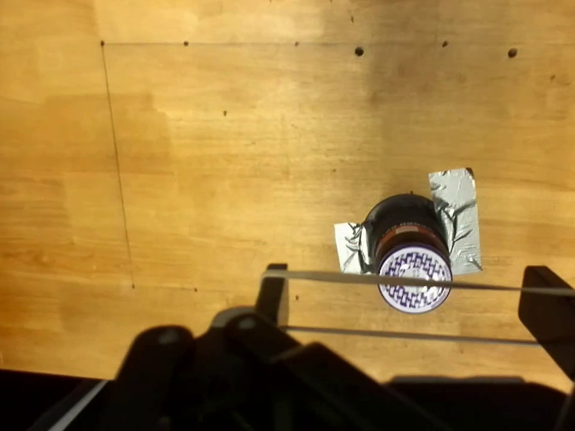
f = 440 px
[request] Depth reading at pixel (58, 175) in centimeters? No need to be exact.
[reply] About 58 centimetres
[request] Depth reading at pixel (514, 259) in centimeters? No need to be exact.
[reply] About 49 centimetres
[request] Depth reading at the patterned lid at (415, 300) in centimeters? No need to be exact.
[reply] About 38 centimetres
